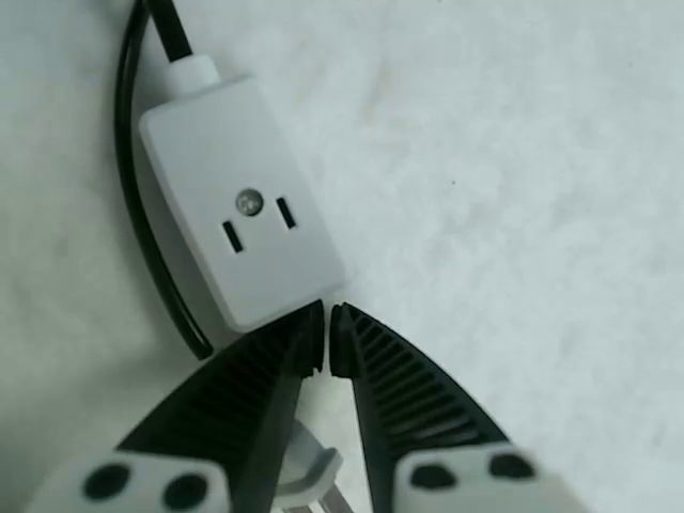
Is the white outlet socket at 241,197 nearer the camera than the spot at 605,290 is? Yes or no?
Yes
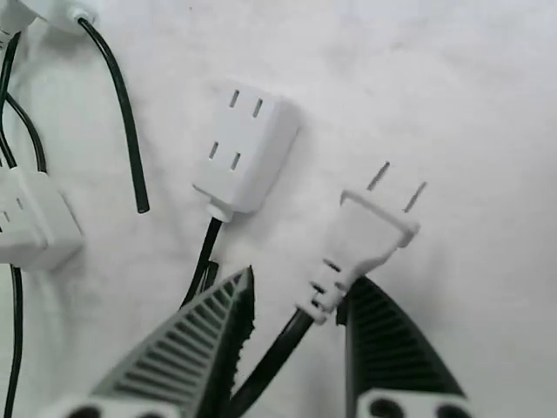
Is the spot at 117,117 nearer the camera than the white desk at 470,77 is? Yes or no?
No
